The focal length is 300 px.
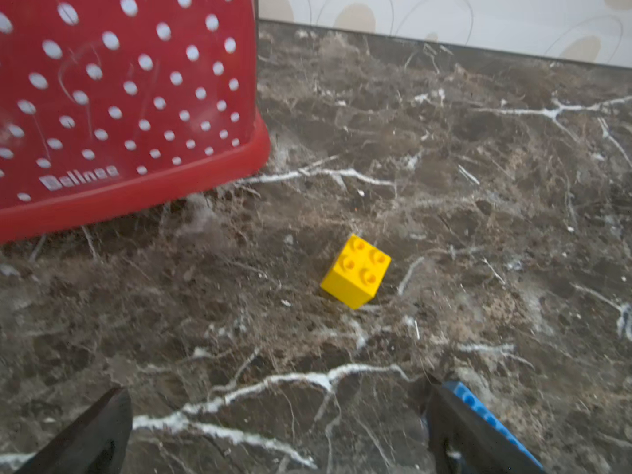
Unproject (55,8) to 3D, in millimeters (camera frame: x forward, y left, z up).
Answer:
(105, 103, 85)

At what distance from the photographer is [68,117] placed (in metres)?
0.139

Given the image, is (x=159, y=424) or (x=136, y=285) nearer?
(x=159, y=424)

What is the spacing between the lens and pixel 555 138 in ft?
1.223

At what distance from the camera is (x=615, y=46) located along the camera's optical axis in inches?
18.89

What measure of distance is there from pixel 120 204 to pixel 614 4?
2.060ft

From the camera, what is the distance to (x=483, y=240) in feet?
0.955

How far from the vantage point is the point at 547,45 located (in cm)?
46.5

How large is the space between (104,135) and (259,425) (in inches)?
7.53

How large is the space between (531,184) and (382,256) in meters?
0.220

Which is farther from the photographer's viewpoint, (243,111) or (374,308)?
(374,308)

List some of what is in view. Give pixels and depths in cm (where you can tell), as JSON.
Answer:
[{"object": "yellow brick", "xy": [356, 272], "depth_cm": 20.6}, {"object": "toaster", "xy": [54, 107], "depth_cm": 13.1}, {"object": "light blue long brick", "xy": [478, 412]}]

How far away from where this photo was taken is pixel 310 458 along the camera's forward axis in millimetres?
189

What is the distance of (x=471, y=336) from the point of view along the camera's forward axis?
0.250m

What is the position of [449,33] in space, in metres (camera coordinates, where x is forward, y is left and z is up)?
(0.435, -0.180, 0.262)

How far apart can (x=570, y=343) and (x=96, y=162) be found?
14.67 inches

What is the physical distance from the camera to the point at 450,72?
38.4 cm

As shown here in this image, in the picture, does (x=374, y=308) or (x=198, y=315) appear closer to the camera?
(x=198, y=315)
